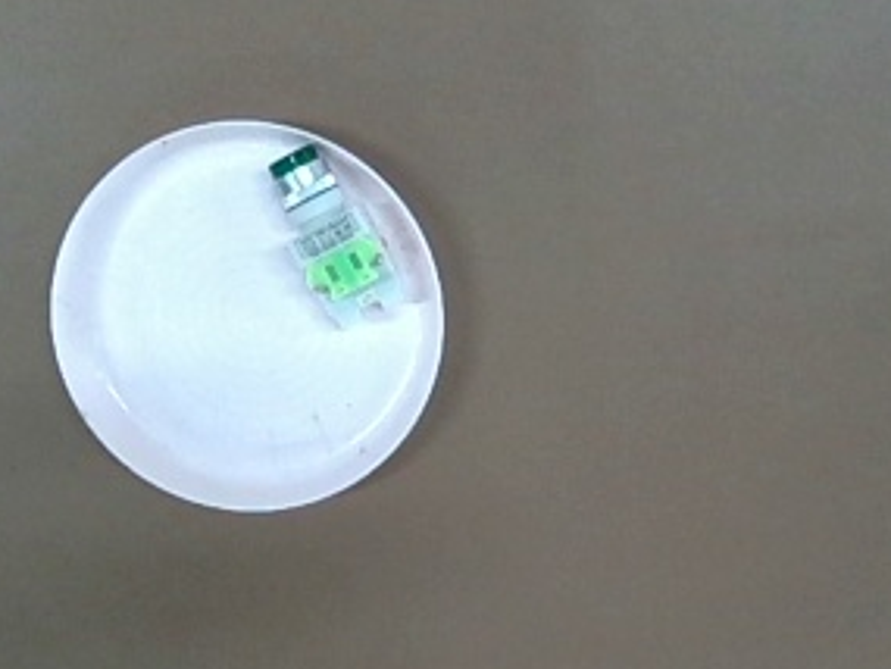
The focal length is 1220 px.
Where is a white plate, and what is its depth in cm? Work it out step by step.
Pixel: (211, 370)
Edge pixels: (51, 317), (442, 317)
Size in pixels = 442 - 51 = 391 px
Real size ≈ 18.5 cm
Depth = focal length × real size / size in pixels = 1220 × 18.5 / 391 = 57.7 cm
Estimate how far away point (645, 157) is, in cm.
56.2
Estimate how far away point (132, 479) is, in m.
0.597
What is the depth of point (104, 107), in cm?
56.9
